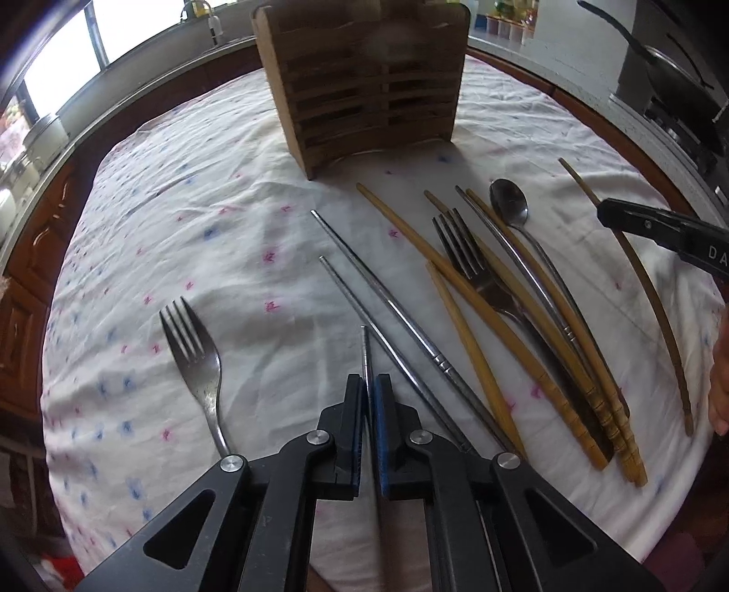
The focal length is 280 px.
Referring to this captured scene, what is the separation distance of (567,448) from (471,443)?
57 mm

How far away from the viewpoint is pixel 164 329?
0.130m

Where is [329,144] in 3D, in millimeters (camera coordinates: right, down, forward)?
(-29, -123, 178)

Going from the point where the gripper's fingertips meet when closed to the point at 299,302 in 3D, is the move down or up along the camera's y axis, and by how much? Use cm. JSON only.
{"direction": "up", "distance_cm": 4.0}

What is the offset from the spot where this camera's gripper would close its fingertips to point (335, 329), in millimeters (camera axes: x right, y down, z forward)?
(-16, -26, 9)

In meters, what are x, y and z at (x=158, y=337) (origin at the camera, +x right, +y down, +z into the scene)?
(-0.131, 0.016, 0.139)

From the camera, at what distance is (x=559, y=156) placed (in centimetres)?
21.4

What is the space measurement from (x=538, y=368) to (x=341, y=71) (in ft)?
0.689

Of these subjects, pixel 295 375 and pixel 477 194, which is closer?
pixel 295 375

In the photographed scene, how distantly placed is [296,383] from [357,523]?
7.2 cm

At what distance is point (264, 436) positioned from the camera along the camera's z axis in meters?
0.116

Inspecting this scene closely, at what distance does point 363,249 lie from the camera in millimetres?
160

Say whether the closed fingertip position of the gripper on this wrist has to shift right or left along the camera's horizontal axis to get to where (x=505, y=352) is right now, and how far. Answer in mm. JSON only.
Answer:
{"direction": "right", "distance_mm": 70}

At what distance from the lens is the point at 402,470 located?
0.063 metres

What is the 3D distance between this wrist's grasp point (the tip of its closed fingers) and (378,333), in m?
0.025

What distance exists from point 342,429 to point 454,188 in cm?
17.8

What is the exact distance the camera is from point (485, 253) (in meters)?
0.154

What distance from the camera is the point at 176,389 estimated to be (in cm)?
12.5

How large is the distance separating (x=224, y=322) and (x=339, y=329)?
0.066 meters

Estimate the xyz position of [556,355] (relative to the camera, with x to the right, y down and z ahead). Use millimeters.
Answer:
(101, 24, 126)

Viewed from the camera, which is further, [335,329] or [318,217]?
[318,217]

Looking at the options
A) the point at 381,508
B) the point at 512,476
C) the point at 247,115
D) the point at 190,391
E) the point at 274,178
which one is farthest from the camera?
the point at 247,115

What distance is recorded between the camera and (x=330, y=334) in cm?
13.8

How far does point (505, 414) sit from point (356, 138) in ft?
0.677

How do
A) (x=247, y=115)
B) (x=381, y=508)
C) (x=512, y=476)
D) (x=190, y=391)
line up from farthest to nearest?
(x=247, y=115), (x=190, y=391), (x=381, y=508), (x=512, y=476)

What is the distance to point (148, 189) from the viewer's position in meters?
0.215

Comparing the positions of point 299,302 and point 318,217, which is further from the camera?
point 318,217
